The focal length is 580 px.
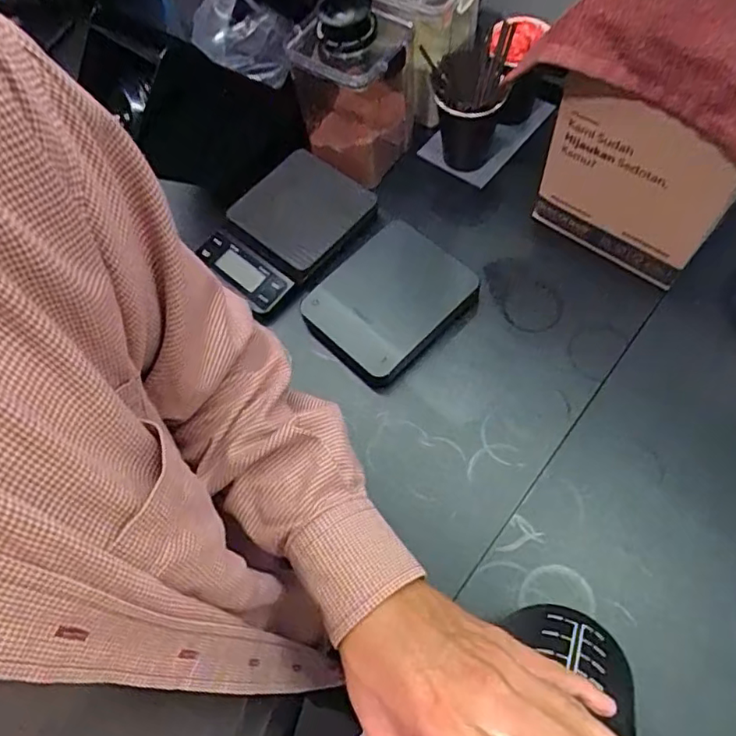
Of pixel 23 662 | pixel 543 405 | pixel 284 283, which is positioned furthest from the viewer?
pixel 284 283

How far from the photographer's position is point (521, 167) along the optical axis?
70.4cm

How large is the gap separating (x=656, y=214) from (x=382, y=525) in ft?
1.329

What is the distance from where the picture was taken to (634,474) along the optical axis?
525mm

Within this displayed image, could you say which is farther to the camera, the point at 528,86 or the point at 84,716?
the point at 528,86

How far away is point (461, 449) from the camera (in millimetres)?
559

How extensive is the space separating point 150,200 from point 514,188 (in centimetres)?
52.4

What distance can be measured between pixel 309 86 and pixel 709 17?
1.163ft

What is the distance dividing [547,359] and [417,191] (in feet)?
0.912

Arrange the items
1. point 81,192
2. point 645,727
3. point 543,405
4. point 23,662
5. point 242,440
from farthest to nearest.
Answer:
point 543,405, point 645,727, point 242,440, point 81,192, point 23,662

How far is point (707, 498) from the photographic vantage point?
51.6 centimetres

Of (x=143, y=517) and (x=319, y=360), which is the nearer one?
(x=143, y=517)

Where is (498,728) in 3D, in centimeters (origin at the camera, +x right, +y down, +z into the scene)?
(6.1, 16.8, 27.0)

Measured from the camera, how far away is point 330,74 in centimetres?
54.7

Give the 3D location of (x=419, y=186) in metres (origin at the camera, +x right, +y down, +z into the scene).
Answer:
(0.065, -0.227, 0.723)

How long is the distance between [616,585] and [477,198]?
17.55 inches

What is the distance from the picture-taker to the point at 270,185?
0.665m

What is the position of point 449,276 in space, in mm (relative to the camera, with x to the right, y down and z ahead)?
(86, -97, 613)

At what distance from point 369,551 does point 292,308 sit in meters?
0.349

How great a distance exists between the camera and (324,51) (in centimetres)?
56.2

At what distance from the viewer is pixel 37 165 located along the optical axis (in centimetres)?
18.7

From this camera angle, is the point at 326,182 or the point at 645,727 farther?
the point at 326,182

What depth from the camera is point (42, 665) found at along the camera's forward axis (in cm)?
19.9
